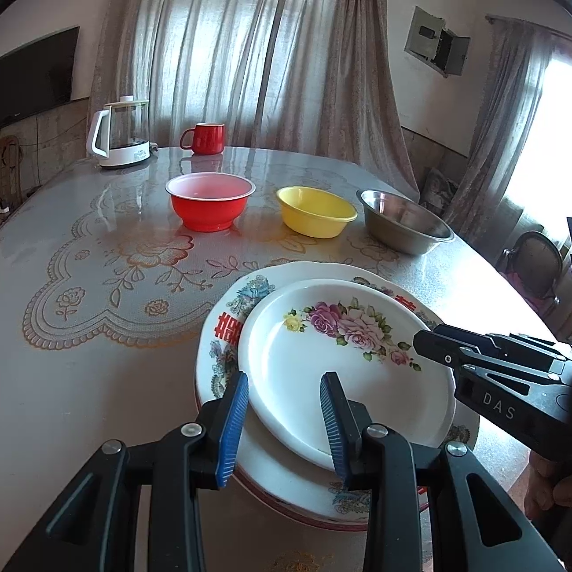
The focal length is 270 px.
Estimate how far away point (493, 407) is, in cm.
8.7
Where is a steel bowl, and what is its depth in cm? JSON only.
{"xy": [394, 229], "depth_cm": 34.3}
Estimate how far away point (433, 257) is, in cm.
40.7
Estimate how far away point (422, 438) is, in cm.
14.0
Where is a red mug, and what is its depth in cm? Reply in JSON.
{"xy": [209, 136], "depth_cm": 58.5}
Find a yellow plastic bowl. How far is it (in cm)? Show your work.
Pixel: (321, 217)
Edges: (279, 203), (348, 222)
Size in pixels = √((348 − 279)² + (222 − 203)²) = 72 px
Actual size ≈ 9.1 cm
Depth = focal length × actual size ÷ size in pixels = 270 × 9.1 ÷ 72 = 34.1 cm
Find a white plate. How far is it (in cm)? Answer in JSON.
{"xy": [311, 328], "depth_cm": 19.1}
